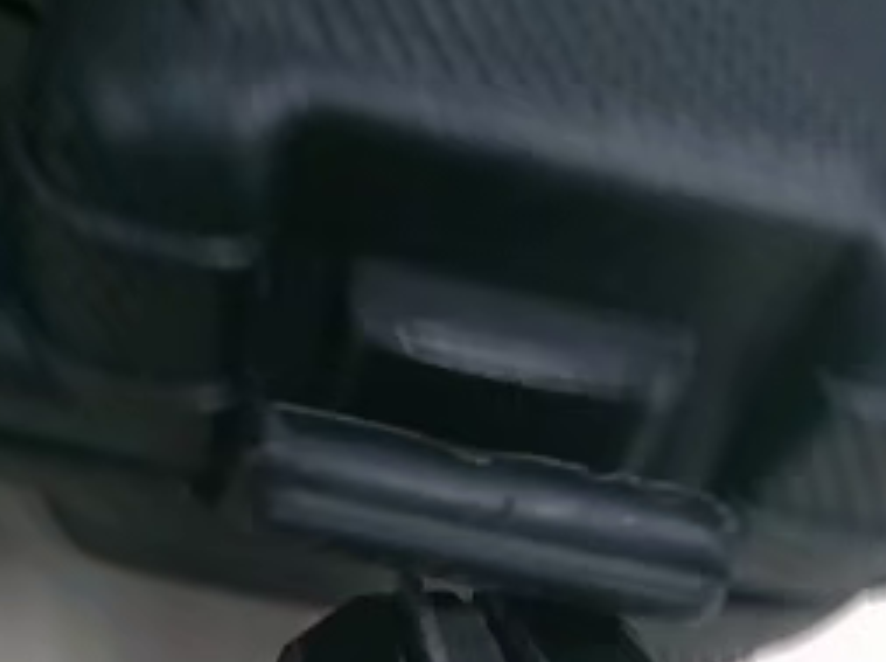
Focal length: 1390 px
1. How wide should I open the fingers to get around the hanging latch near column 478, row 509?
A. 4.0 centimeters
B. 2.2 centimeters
B.
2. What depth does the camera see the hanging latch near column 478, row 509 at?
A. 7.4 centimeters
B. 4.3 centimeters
A.
